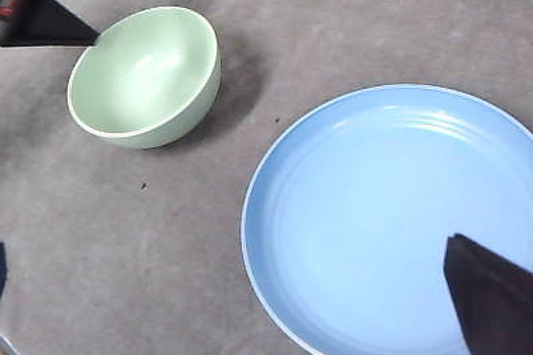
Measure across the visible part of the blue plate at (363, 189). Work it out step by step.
Physical size ~ 19.7 cm
Opposite edges: (289, 334), (514, 119)
Size in the image = sqrt((514 - 289)**2 + (334 - 119)**2) = 311 px
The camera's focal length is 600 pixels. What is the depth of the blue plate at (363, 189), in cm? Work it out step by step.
Distance = focal length * physical size / size in the image = 600 * 19.7 / 311 = 38.0 cm
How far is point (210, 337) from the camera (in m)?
0.397
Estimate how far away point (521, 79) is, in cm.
43.0
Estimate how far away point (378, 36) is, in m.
0.496
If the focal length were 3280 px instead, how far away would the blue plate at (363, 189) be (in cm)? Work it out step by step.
Distance = focal length * physical size / size in the image = 3280 * 19.7 / 311 = 207.8 cm
